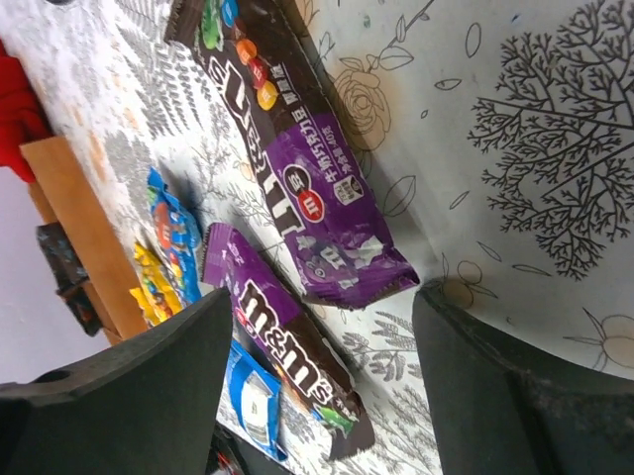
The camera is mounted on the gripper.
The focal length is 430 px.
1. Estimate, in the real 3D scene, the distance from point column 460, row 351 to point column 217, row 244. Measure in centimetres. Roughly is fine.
About 17 centimetres, straight-line.
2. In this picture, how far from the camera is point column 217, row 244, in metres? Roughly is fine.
It's roughly 0.24 metres from the lens.
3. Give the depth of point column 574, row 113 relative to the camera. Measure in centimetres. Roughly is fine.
I'd say 9 centimetres.
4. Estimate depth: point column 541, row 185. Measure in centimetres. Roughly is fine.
The depth is 10 centimetres.
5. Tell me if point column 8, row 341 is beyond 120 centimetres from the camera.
no
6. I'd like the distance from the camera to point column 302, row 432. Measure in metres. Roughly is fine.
Around 0.31 metres.
